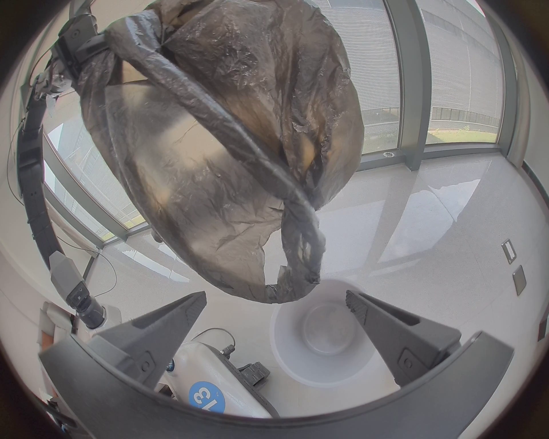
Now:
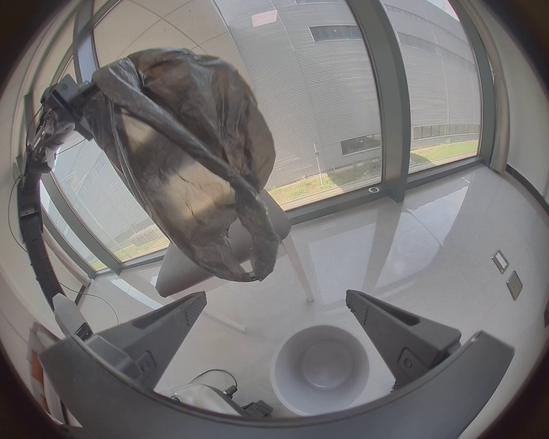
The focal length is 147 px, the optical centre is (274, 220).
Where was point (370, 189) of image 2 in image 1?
[384, 153]
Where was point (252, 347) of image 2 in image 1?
[252, 306]
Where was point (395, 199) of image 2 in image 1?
[410, 167]
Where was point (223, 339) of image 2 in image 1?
[224, 298]
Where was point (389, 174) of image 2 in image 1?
[405, 139]
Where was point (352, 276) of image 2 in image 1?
[361, 239]
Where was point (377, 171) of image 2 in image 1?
[393, 136]
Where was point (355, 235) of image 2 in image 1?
[365, 198]
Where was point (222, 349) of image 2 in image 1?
[222, 308]
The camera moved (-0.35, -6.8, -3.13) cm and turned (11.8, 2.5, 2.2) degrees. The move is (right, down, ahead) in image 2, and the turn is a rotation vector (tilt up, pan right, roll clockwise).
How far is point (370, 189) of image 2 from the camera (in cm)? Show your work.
Match in image 1: (384, 153)
Lens distortion: too large to triangulate
Depth ≈ 86.0 cm
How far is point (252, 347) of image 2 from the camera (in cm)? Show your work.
Match in image 1: (252, 306)
Lens distortion: too large to triangulate
Depth ≈ 47.2 cm
